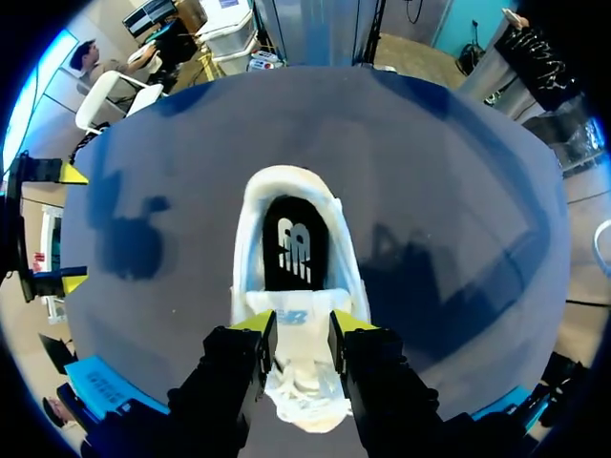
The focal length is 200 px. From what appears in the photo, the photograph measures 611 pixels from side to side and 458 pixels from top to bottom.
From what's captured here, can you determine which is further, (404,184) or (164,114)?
(164,114)

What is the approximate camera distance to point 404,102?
0.23m

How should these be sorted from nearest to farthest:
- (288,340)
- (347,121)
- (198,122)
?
(288,340) → (347,121) → (198,122)

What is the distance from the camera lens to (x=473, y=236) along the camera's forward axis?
207 mm

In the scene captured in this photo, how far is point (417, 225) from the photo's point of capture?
21.6 centimetres

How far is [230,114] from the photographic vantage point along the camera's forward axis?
25.4 centimetres

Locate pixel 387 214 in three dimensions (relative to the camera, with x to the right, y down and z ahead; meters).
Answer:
(0.097, -0.023, 0.221)

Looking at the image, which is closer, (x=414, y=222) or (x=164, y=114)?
(x=414, y=222)

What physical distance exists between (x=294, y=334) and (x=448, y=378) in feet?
0.94

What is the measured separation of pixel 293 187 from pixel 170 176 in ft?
0.83

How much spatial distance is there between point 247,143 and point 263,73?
0.15 m

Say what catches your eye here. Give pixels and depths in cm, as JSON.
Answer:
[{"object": "white tongue", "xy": [301, 313], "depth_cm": 11.6}, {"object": "black insole", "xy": [294, 243], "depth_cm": 17.3}]

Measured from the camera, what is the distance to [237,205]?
237 mm

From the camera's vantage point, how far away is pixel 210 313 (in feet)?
0.74

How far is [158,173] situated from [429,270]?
420 mm

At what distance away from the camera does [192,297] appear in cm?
23.1

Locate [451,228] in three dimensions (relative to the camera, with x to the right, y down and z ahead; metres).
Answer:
(0.191, -0.007, 0.211)

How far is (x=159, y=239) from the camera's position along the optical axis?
24.4 centimetres
